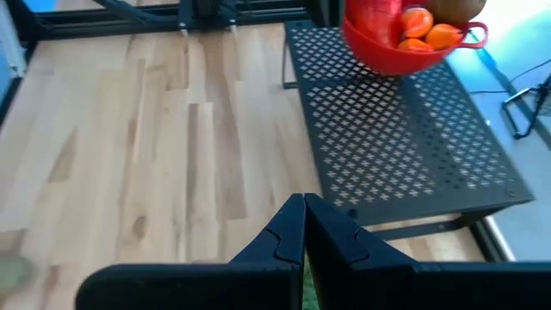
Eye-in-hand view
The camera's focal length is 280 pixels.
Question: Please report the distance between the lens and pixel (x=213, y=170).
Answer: It's about 44.2 centimeters away.

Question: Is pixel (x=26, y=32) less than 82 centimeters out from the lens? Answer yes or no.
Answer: yes

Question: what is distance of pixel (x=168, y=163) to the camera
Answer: About 44.8 centimeters from the camera.

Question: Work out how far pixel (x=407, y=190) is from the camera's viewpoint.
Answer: 28.0 centimeters, roughly.

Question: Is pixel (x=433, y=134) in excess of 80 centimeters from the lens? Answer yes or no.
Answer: no

